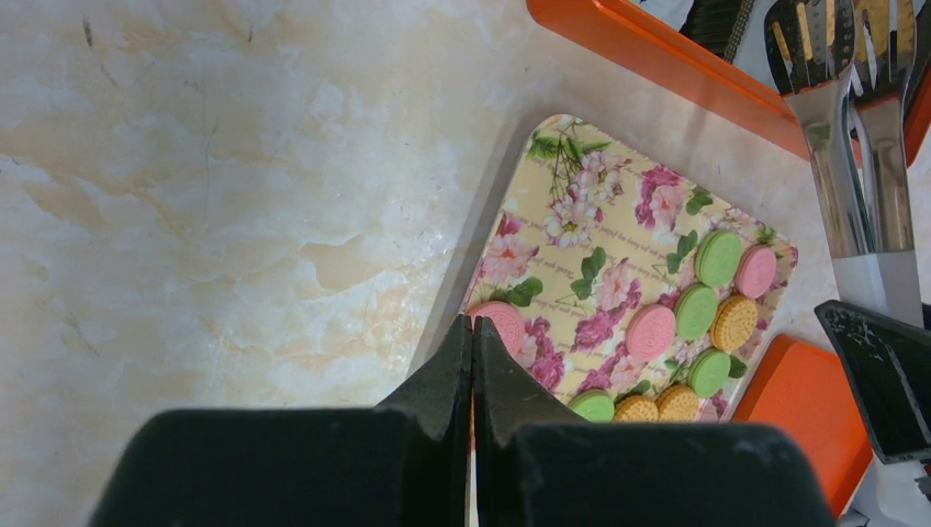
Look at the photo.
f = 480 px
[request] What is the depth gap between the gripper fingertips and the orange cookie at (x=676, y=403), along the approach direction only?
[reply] 8.0 centimeters
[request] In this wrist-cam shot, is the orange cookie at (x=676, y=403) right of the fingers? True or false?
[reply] True
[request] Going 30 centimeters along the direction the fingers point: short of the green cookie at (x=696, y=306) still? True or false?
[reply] False
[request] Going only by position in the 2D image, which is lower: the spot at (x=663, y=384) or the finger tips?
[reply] The spot at (x=663, y=384)
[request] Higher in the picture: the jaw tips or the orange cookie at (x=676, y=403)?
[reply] The jaw tips
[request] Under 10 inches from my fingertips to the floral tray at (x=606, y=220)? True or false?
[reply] True
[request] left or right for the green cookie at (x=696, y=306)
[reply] Right
